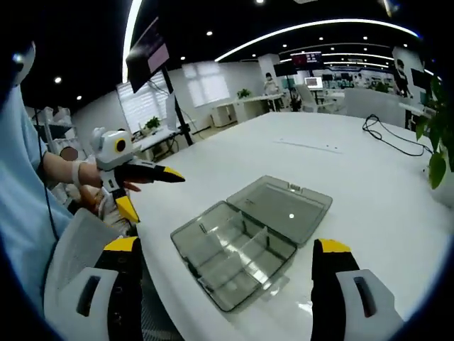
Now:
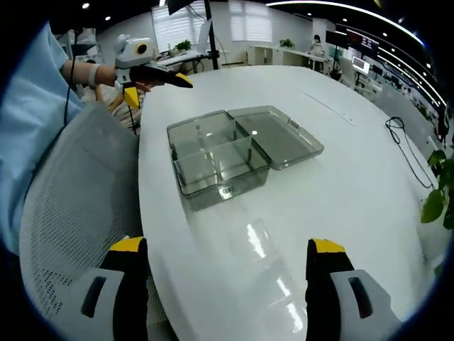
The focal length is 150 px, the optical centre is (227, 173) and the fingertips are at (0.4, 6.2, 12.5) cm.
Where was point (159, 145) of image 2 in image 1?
[171, 259]
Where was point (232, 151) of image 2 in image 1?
[252, 245]
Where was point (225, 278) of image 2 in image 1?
out of view
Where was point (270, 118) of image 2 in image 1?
[268, 189]
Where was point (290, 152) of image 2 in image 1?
[305, 220]
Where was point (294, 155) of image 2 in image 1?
[310, 222]
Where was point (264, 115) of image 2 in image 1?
[262, 187]
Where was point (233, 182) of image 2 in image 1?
[271, 282]
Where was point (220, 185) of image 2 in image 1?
[259, 289]
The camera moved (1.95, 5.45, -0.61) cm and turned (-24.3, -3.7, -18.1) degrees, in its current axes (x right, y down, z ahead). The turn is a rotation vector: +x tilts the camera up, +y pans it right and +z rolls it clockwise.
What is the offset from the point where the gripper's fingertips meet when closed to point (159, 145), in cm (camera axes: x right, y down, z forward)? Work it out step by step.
In image 1: (171, 259)
Lens distortion: too large to triangulate
Depth by eye ≈ 28.7 cm
Right of the camera ≈ -14.1 cm
Down from the camera ≈ -6.0 cm
From the fingertips = (right, down, depth) − fingertips = (-14.1, -6.0, 28.7) − (0.4, 6.2, 12.5) = (-14.5, -12.2, 16.2) cm
Would the fingertips close on that exact spot? no
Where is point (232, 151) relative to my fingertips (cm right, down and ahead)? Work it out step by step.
In image 1: (252, 245)
Lens distortion: too large to triangulate
Depth by eye ≈ 21.0 cm
Right of the camera = (x − centre x) × depth / focal length = (232 − 227) × 21.0 / 150 = 0.7 cm
Down from the camera = (y − centre y) × depth / focal length = (151 − 173) × 21.0 / 150 = -3.1 cm
From the fingertips = (right, down, depth) − fingertips = (0.7, -3.1, 21.0) − (0.4, 6.2, 12.5) = (0.3, -9.3, 8.5) cm
Would the fingertips close on that exact spot? no
